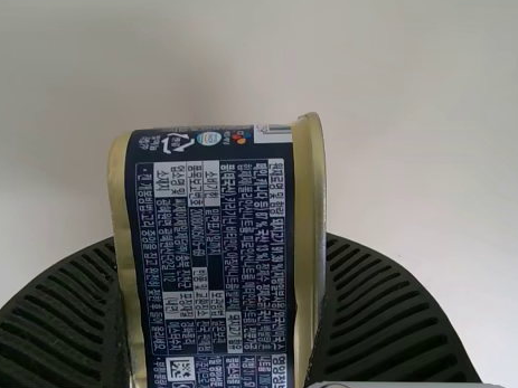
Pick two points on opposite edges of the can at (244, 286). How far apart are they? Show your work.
Physical size ≈ 4.5 cm
Edge pixels: (122, 299), (323, 279)
Size in pixels = √((323 - 122)² + (299 - 279)²) = 202 px
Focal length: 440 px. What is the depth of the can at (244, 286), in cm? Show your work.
Depth = focal length · physical size / size in pixels = 440 · 4.5 / 202 = 9.8 cm
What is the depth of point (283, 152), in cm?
9.2
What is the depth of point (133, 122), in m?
0.180
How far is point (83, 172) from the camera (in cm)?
18.1
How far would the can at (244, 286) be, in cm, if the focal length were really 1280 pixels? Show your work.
Depth = focal length · physical size / size in pixels = 1280 · 4.5 / 202 = 28.5 cm
